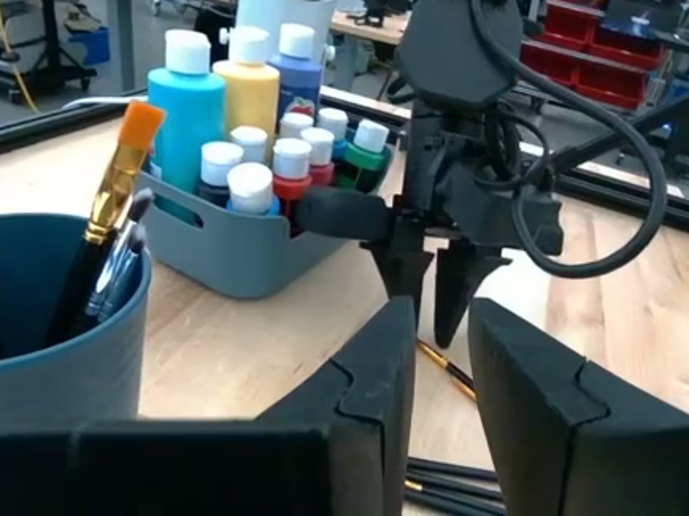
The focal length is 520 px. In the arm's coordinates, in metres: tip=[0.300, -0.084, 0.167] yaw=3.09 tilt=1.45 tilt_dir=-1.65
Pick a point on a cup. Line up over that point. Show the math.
Cup: at (5, 340)
Where the gripper would land: below the image
Gap right in the image ≈ -0.147 m
Gap up in the image ≈ 0.074 m
Image right, in the arm's axes = (cos(yaw), sin(yaw)) = (cos(3.09), sin(3.09)) = (-0.999, 0.052)
Image up, in the arm's axes = (-sin(yaw), cos(yaw)) = (-0.052, -0.999)
Move = gap right × image right + gap up × image up = -0.147 × (-0.999, 0.052) + 0.074 × (-0.052, -0.999) = (0.143, -0.082) m
Target = tip + move = (0.300, -0.084) + (0.143, -0.082) = (0.443, -0.166) m
Distance to move = √(0.143² + (-0.082)²) = 0.165 m
Already lined up (within 0.02 m)? 0.165 ≥ 0.02, so no
